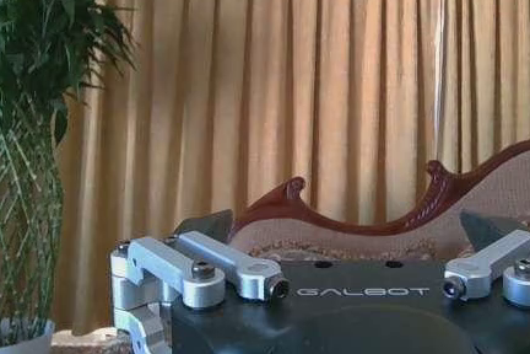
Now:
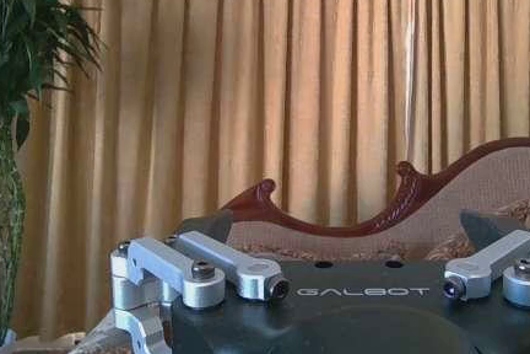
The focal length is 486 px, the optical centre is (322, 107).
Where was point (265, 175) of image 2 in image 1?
[295, 173]
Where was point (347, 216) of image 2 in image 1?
[376, 215]
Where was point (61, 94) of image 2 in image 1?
[97, 92]
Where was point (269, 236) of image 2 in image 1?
[298, 234]
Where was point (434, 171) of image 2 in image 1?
[465, 170]
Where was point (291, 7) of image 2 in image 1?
[320, 6]
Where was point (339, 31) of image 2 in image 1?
[367, 29]
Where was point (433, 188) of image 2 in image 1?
[463, 188]
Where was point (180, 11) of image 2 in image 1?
[211, 11]
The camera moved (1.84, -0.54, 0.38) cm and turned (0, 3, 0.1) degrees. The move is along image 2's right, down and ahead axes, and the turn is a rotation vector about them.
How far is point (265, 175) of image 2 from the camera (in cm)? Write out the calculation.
Same point in image 1: (295, 173)
Lens distortion: small
With the camera's turn undone = (295, 173) rotated by (0, -3, -0.1) degrees = (269, 173)
Shift in x = 269 − 265 = 4 px, too small to triangulate
Estimated depth ≈ 246.7 cm
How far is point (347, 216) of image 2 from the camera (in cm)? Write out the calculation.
Same point in image 1: (376, 215)
Lens distortion: small
With the camera's turn undone = (376, 215) rotated by (0, -3, -0.1) degrees = (351, 214)
Shift in x = 351 − 347 = 4 px, too small to triangulate
Estimated depth ≈ 248.2 cm
